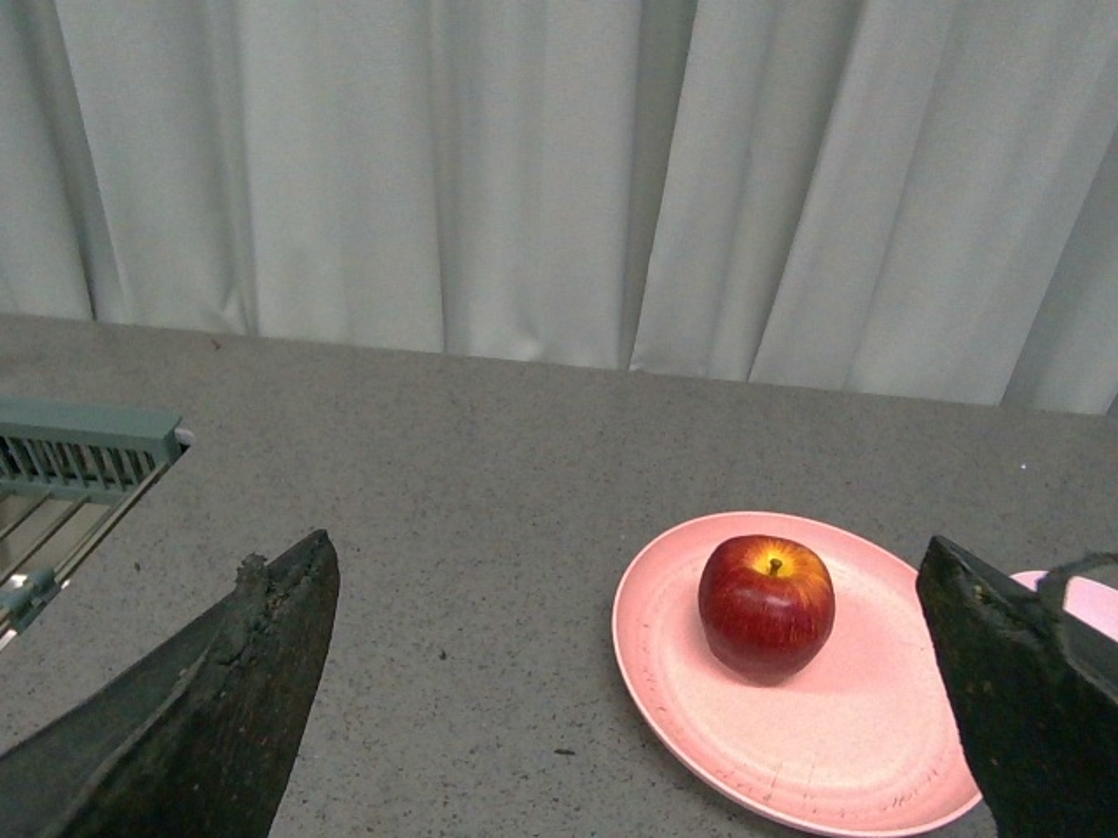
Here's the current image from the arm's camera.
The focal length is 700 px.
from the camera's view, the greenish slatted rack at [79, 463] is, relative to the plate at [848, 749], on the left.
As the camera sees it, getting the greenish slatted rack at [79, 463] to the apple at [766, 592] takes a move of 0.535 meters to the right, 0.060 meters down and 0.225 meters back.
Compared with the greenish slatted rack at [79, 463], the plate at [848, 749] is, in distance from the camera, closer.
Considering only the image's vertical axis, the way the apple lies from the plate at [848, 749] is up.
